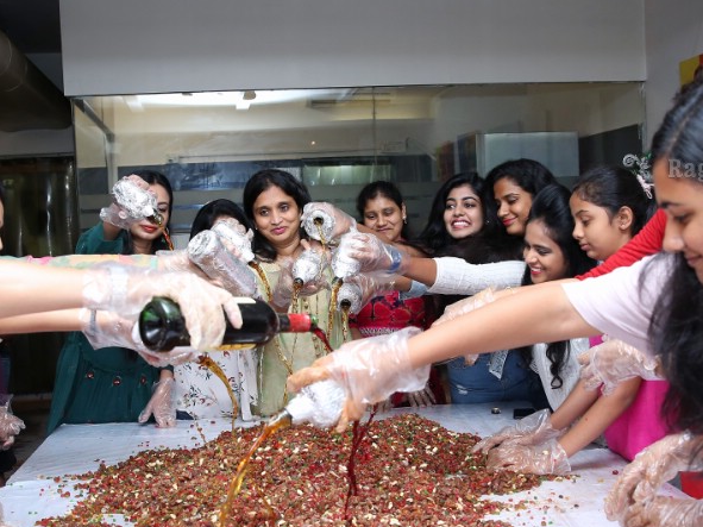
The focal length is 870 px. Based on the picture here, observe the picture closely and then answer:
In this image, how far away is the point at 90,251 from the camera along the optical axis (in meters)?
3.63

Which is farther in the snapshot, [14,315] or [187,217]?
[187,217]

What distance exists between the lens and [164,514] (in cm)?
191

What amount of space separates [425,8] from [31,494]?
12.5 feet

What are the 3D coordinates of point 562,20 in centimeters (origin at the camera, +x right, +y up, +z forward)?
(125, 144, 528)

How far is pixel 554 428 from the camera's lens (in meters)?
2.35

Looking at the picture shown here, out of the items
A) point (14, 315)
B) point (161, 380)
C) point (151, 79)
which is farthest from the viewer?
point (151, 79)

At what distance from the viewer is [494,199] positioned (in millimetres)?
3367

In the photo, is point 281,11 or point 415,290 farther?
point 281,11

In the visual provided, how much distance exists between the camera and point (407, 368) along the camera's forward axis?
1449 mm

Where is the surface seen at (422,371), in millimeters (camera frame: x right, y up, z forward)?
(123, -188, 1495)

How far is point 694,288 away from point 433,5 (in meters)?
4.14

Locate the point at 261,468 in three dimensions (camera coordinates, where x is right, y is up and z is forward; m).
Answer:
(-0.24, -0.53, 2.23)

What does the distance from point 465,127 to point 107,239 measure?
243cm

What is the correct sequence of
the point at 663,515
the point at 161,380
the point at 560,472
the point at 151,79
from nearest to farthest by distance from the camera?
the point at 663,515, the point at 560,472, the point at 161,380, the point at 151,79

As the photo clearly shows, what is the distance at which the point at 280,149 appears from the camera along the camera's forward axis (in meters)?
5.08

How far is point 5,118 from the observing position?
246 inches

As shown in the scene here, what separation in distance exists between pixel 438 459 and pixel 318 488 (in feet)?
1.24

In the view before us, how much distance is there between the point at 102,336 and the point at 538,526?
1031 millimetres

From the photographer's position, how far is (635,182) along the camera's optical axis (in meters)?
2.61

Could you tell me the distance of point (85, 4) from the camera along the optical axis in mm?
4880

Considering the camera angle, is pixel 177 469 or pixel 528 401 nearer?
pixel 177 469

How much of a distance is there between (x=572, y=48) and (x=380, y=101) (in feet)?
3.97
